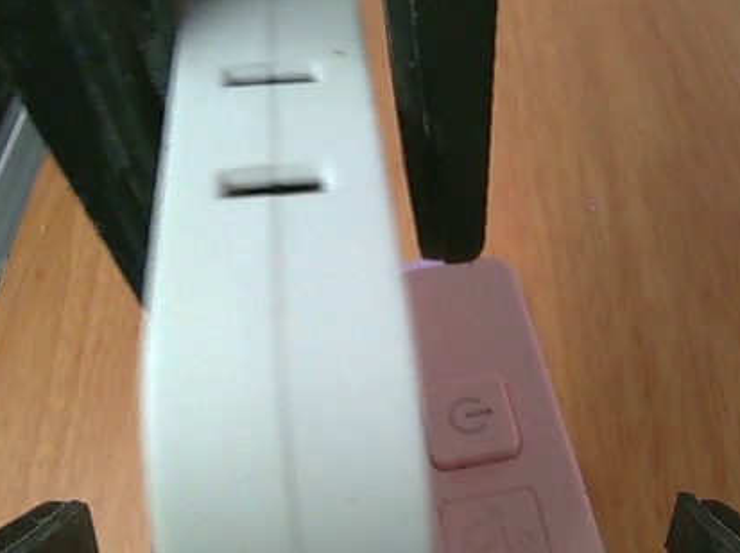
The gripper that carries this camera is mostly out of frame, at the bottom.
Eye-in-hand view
Query: Seen from my wrist camera, is the power button at pixel (x=470, y=414) above or below my line, and how far?
Result: up: 1.4 cm
Query: the depth at the power button at pixel (x=470, y=414)?
Result: roughly 9.8 cm
Query: Quick one: is the power button at pixel (x=470, y=414) leftward of the tool tip?
Result: nope
